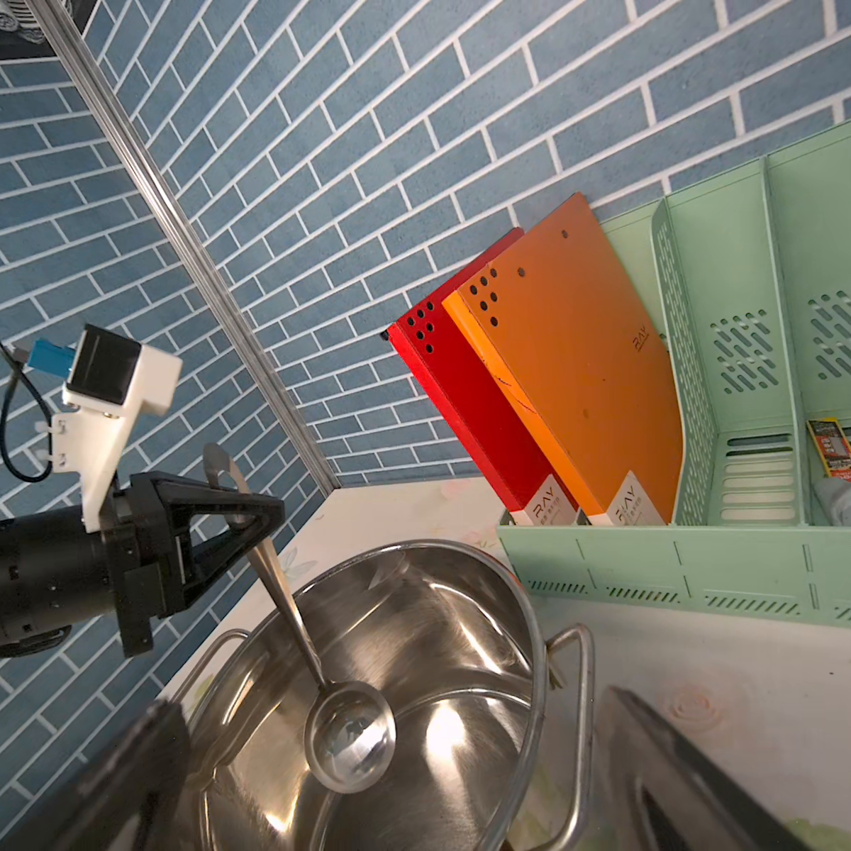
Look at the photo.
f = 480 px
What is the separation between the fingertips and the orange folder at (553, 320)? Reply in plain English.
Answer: 373 millimeters.
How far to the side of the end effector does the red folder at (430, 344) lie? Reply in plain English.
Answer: Looks like 42 millimeters right.
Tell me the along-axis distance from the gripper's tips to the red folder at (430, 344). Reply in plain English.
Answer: Estimated 346 millimeters.
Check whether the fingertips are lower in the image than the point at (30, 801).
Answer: No.
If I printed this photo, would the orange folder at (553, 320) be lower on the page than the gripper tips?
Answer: No.
